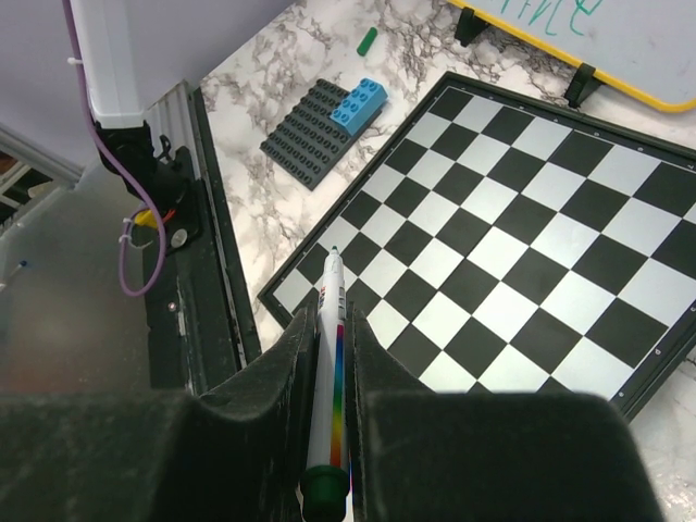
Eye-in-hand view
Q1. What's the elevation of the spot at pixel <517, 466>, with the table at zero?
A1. 30.7 centimetres

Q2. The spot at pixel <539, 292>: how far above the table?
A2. 2.2 centimetres

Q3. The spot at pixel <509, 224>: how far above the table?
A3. 2.2 centimetres

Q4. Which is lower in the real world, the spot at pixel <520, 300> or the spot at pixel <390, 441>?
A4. The spot at pixel <520, 300>

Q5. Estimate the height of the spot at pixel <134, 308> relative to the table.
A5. 0.0 centimetres

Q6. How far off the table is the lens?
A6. 34.7 centimetres

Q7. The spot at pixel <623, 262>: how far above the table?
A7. 2.2 centimetres

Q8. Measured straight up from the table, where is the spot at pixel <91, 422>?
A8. 32.4 centimetres

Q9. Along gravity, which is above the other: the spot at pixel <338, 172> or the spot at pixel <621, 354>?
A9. The spot at pixel <621, 354>

